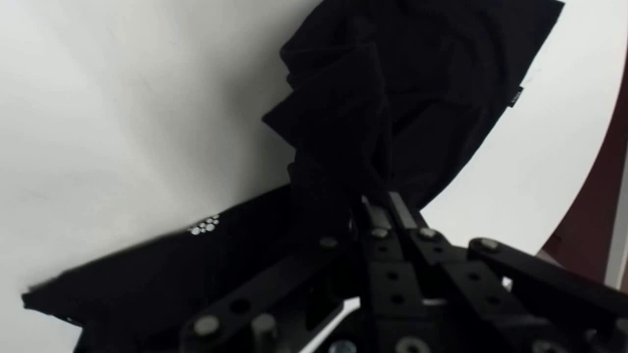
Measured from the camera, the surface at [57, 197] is 35.9 centimeters away.
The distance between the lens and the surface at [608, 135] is 60.5 centimeters.
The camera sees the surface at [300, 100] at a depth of 16.5 centimeters.
